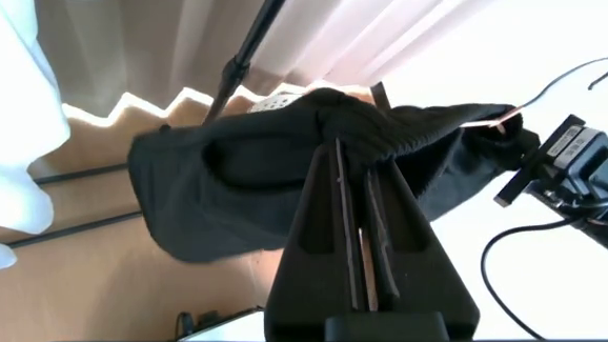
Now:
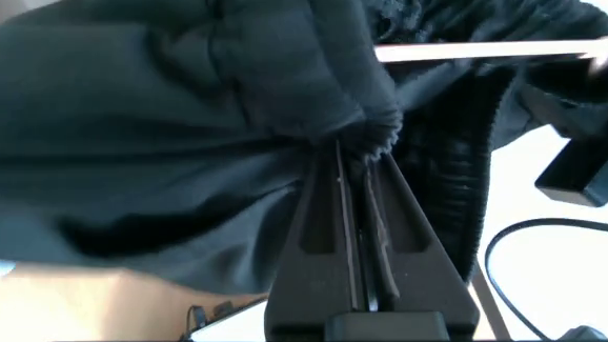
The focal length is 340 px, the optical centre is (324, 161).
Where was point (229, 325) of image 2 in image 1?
[217, 334]
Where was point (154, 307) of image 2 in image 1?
[140, 311]
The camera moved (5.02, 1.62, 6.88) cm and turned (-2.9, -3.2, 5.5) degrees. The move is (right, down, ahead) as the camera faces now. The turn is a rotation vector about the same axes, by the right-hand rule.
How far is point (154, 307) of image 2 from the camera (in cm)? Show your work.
Same point in image 1: (140, 311)
Lens distortion: small
Without the rotation = (140, 311) rotated by (2.9, 3.2, -5.5) degrees = (181, 302)
Disparity in x = 181 - 154 = 27 px
Pixels from centre = 181 - 324 = -143 px
Depth = (focal length * move right - pixels from centre * move ahead) / disparity = (340 * 5.02 - (-143) * 6.88) / 27 = (1706.8 - (-983.84)) / 27 = 2690.64 / 27 = 99.7 cm
